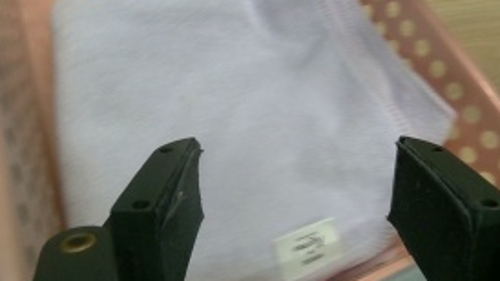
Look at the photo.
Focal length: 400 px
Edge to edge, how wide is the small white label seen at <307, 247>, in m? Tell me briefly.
The small white label seen at <307, 247> is roughly 0.018 m across.

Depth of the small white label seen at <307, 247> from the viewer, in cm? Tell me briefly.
The distance from the camera to the small white label seen at <307, 247> is 16.8 cm.

